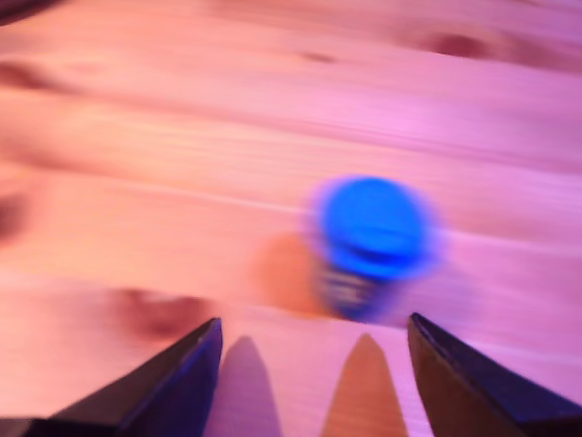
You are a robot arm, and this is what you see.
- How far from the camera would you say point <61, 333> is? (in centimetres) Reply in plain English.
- Point <61, 333> has a depth from the camera of 13.7 centimetres.
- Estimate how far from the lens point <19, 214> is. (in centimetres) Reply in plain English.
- Point <19, 214> has a depth from the camera of 16.3 centimetres.
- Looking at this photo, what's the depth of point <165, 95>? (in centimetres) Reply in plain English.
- Along the camera's viewing axis, point <165, 95> is 21.5 centimetres out.
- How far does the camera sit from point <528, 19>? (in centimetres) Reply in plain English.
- The distance between the lens and point <528, 19> is 30.0 centimetres.
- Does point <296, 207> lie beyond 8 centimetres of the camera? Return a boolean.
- true
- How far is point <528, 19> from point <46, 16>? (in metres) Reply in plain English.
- The direct distance between point <528, 19> and point <46, 16> works out to 0.296 metres.
